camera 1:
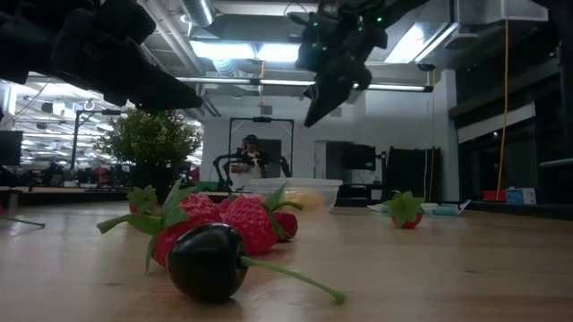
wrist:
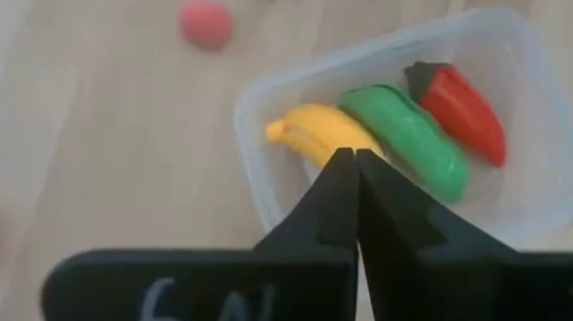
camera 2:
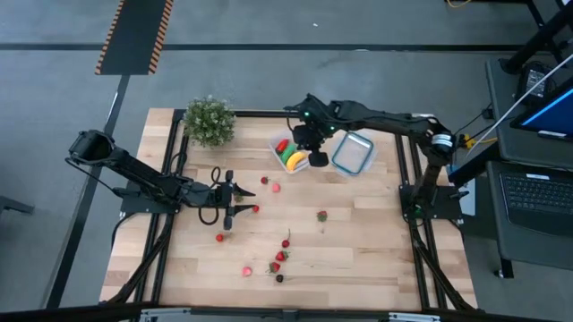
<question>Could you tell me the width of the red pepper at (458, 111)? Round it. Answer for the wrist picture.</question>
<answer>1 inch</answer>
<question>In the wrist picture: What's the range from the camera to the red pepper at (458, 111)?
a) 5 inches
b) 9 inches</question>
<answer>b</answer>
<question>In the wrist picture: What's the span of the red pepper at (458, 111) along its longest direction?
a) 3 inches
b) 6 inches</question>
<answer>a</answer>
